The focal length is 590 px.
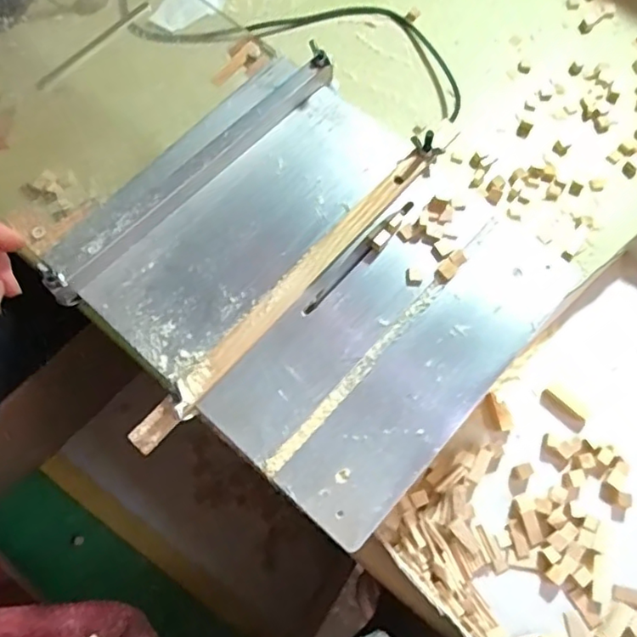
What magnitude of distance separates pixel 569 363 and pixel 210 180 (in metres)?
0.293

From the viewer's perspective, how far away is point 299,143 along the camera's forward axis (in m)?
0.405

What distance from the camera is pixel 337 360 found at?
0.357 m

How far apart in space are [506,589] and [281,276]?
25.6 centimetres

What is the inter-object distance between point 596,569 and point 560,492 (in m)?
0.052

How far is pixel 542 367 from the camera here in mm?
442

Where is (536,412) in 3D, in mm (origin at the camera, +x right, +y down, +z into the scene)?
(159, 68, 432)

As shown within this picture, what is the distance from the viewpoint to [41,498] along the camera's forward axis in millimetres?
649

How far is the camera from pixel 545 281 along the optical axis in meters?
0.375

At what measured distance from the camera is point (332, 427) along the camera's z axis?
34.4 centimetres

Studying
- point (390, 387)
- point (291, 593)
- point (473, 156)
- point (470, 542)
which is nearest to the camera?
point (390, 387)

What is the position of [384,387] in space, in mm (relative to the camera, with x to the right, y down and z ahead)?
(39, 41, 351)

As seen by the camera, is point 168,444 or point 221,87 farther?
point 168,444

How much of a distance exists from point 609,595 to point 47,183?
511mm

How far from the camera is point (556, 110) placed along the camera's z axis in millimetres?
527

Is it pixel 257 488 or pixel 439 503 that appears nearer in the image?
pixel 439 503

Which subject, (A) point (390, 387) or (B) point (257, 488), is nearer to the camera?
(A) point (390, 387)

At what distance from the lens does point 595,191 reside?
19.61 inches

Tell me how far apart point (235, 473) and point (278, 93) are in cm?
46.7

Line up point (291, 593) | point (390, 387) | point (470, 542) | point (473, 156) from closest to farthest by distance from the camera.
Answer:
1. point (390, 387)
2. point (470, 542)
3. point (473, 156)
4. point (291, 593)

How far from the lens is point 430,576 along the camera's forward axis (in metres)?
0.386

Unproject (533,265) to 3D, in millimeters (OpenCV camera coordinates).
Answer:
(138, -34, 379)

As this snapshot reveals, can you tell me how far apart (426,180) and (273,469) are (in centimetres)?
21.3
